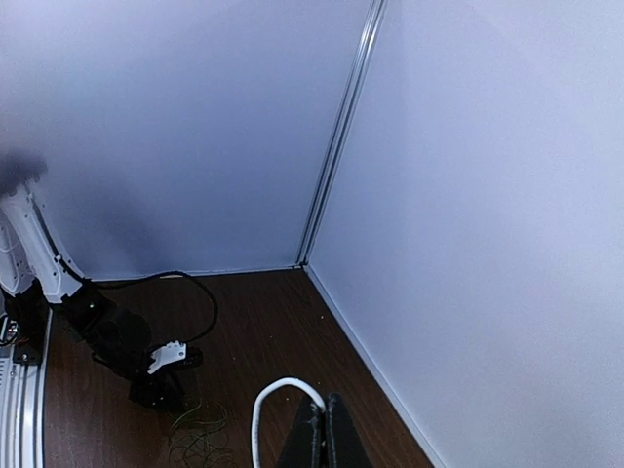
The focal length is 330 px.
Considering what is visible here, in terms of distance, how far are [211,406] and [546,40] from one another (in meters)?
0.852

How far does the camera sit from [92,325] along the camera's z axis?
1.335ft

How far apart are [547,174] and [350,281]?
56.0 cm

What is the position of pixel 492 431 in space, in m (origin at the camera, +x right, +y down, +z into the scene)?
(0.316, 0.357, 0.460)

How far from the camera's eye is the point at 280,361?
0.690m

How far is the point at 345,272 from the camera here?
0.872m

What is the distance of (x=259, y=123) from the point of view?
2.458 ft

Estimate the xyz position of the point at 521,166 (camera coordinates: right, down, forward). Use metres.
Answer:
(0.315, -0.101, 0.437)

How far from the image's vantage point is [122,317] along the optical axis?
15.90 inches

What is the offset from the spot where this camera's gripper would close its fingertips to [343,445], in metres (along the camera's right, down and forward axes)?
(0.004, -0.006, -0.028)

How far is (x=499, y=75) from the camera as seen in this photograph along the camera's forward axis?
448mm

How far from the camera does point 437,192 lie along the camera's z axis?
1.950ft

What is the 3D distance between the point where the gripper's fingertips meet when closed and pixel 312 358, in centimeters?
66.7

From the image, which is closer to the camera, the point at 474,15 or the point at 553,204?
the point at 553,204

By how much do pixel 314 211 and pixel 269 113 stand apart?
32.6cm

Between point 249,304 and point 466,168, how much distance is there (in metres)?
0.592

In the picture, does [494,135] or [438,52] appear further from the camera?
[438,52]

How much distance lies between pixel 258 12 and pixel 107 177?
19.59 inches

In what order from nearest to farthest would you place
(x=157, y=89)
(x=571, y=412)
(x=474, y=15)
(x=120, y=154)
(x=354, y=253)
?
1. (x=571, y=412)
2. (x=474, y=15)
3. (x=157, y=89)
4. (x=120, y=154)
5. (x=354, y=253)

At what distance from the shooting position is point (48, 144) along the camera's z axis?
53.4 cm

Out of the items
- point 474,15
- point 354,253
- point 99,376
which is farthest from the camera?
point 354,253

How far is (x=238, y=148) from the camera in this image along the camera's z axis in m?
0.763

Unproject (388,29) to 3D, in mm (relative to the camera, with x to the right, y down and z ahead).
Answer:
(169, -475, 666)

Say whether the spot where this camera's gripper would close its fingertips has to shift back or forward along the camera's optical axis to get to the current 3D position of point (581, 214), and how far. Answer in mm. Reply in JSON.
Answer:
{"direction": "forward", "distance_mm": 262}

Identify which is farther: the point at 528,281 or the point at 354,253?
the point at 354,253

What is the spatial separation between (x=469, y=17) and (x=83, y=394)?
3.294ft

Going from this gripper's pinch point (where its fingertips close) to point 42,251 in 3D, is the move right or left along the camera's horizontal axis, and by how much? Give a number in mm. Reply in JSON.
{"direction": "left", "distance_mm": 388}
